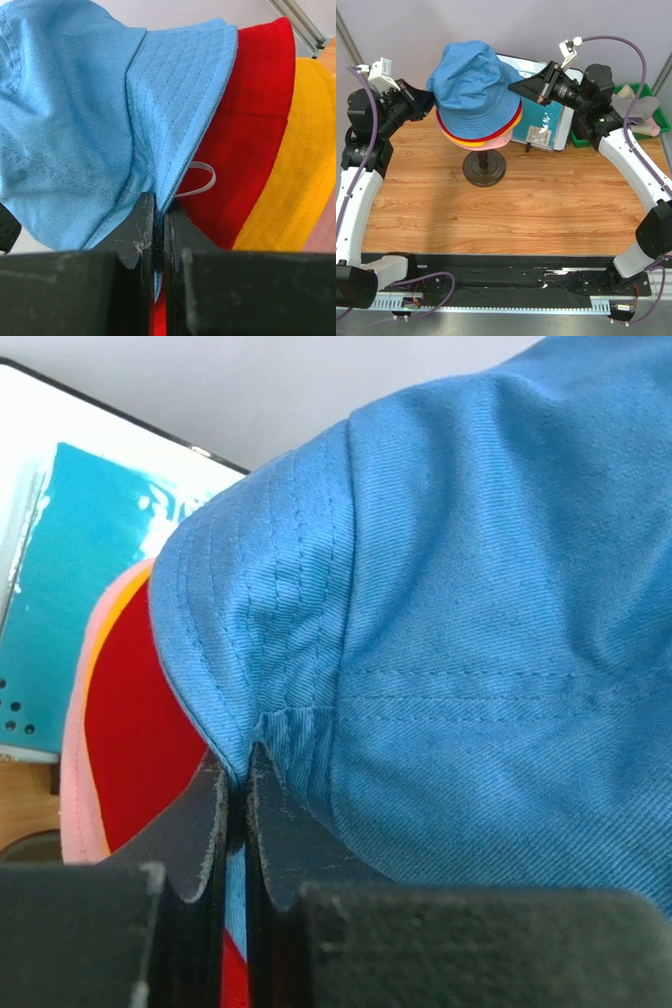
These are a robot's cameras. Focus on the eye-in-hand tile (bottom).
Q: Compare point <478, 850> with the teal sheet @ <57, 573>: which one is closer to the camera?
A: point <478, 850>
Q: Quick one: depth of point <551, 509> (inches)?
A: approx. 6.5 inches
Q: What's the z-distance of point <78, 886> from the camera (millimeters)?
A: approx. 31 millimeters
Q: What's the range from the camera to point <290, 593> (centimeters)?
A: approx. 15.1 centimeters
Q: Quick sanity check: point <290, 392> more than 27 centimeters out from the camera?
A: yes
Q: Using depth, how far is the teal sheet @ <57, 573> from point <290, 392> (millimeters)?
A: approx. 299 millimeters
